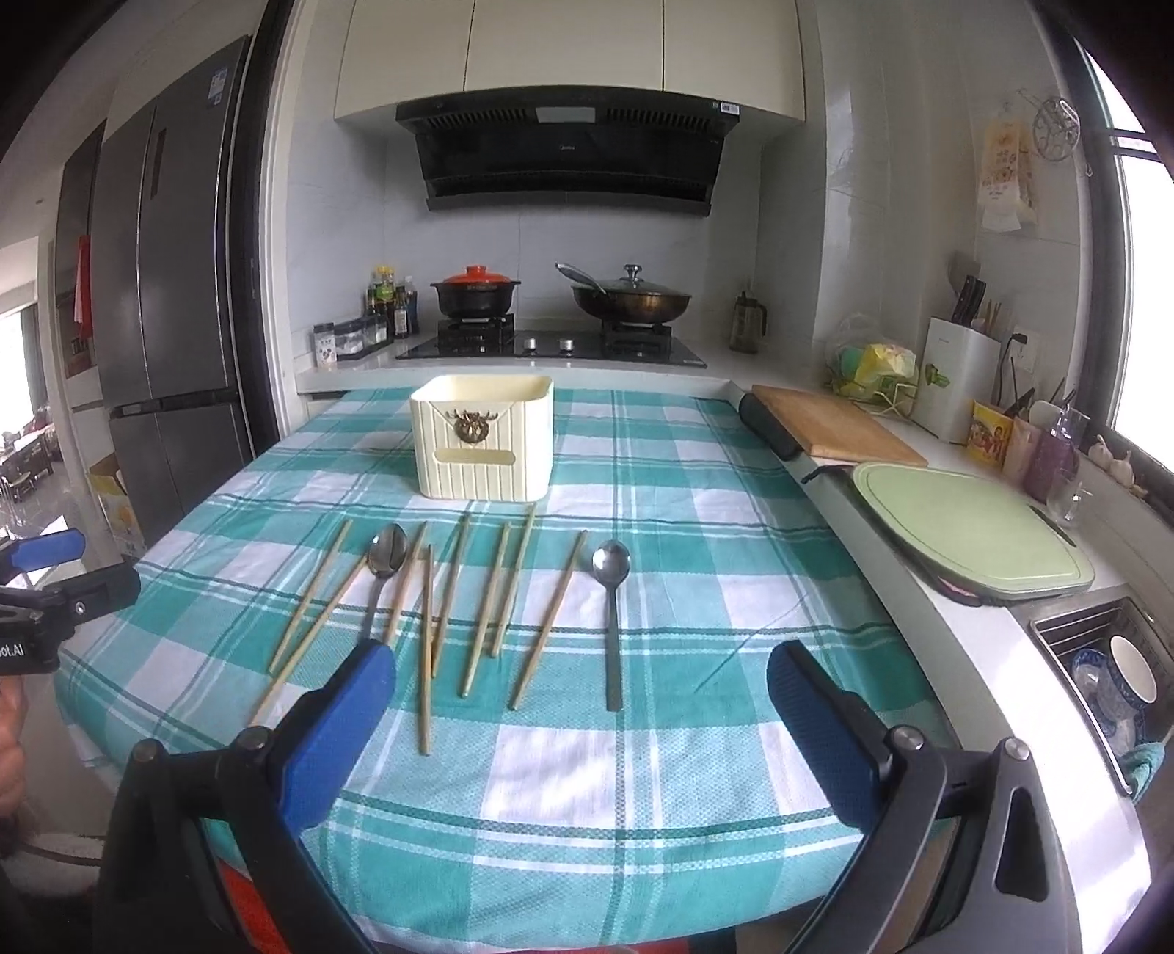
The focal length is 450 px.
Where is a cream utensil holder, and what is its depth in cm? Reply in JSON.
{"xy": [483, 432], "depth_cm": 48.7}
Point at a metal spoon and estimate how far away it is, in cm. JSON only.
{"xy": [609, 561], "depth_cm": 41.4}
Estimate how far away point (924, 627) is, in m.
0.289
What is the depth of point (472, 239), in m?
1.271
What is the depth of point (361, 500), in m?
0.521
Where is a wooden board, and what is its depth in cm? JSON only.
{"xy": [829, 425], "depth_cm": 61.2}
